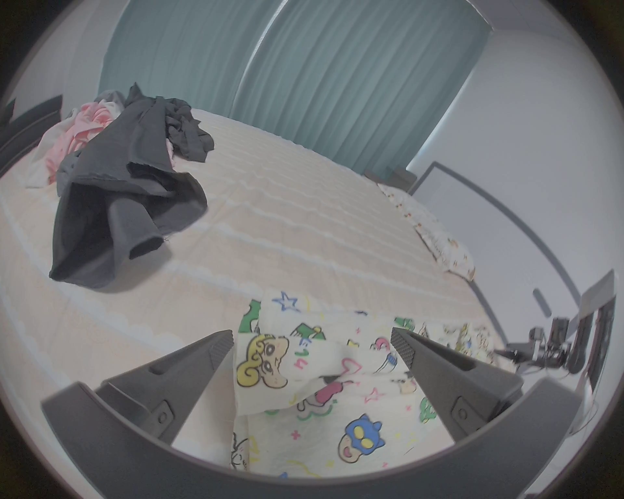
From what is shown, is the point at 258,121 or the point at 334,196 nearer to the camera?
the point at 334,196

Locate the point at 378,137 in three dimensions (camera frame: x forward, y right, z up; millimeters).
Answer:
(1308, 619, 1031)

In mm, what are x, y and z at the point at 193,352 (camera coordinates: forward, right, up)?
(58, -52, -45)

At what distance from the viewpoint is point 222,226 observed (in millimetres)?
221

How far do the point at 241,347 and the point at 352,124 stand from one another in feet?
5.338

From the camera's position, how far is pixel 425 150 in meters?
1.278

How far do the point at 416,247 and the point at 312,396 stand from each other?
0.641m

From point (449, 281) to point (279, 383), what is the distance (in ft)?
2.322

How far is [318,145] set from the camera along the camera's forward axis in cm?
132.4

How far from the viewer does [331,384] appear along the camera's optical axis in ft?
0.410

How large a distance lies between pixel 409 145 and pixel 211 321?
6.369 feet

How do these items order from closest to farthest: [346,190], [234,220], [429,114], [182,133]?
1. [234,220]
2. [182,133]
3. [346,190]
4. [429,114]

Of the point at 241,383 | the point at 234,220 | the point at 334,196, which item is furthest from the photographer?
the point at 334,196

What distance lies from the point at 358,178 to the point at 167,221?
1.088m

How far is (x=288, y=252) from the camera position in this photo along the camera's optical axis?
24.6cm

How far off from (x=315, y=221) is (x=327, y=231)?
3.3 centimetres

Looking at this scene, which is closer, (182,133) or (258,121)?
(182,133)

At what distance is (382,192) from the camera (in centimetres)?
105.0

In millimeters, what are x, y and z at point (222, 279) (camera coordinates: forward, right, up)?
(169, -96, -32)

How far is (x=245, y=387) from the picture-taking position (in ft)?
0.307

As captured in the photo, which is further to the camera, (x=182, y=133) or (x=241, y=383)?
(x=182, y=133)

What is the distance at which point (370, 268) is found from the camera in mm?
320

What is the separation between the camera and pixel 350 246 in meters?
0.344
